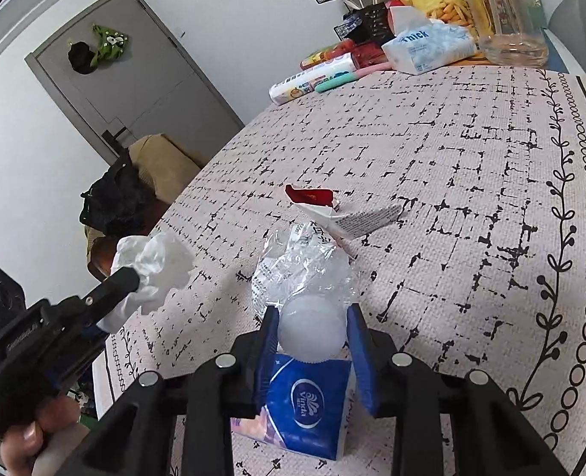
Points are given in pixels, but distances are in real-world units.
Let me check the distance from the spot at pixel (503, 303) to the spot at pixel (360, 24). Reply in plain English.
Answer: In the real scene, the spot at pixel (503, 303) and the spot at pixel (360, 24) are separated by 839 mm, point to point.
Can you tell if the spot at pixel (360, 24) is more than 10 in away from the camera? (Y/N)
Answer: Y
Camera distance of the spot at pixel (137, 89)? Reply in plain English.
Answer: From the lens, the spot at pixel (137, 89) is about 1282 mm away.
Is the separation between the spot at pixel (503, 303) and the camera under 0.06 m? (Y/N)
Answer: N
